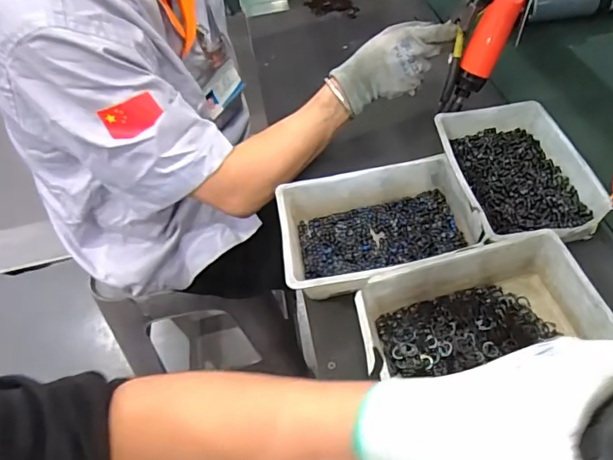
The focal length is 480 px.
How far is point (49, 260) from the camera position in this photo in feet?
5.69

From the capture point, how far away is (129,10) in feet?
1.81

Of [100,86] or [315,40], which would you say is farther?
[315,40]

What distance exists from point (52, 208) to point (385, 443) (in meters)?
0.70

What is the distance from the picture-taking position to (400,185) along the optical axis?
0.56m

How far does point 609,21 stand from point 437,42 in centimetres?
50.4

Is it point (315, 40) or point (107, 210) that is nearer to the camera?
point (107, 210)

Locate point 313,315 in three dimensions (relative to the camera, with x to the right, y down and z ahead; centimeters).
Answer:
(0.9, 8.7, 49.5)

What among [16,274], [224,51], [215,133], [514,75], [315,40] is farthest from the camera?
[16,274]

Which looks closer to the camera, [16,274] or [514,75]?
[514,75]

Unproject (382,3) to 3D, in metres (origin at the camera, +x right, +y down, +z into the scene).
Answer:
(0.160, -0.471, 0.974)

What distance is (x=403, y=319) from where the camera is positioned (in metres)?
0.46

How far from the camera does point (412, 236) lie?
0.53 m

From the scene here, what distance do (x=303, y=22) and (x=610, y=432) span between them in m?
0.94

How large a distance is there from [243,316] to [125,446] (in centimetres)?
64.0

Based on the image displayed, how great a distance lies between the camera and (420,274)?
1.460ft

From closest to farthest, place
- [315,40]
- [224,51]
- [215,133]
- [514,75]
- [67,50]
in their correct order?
[67,50], [215,133], [514,75], [224,51], [315,40]

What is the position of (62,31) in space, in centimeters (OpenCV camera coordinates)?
(-22.7, -18.8, 48.9)

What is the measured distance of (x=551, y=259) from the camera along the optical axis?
0.44 m

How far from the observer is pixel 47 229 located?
5.888 feet

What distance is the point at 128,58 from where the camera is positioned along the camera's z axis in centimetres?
52.9

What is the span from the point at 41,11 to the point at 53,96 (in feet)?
0.26

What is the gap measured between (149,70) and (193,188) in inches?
5.33
